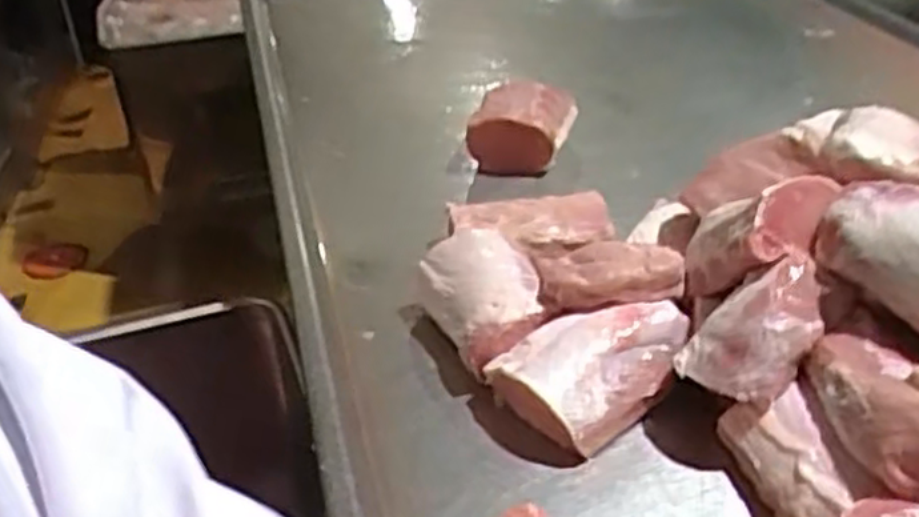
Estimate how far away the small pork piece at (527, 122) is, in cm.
129.1
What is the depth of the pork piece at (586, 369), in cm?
86.5
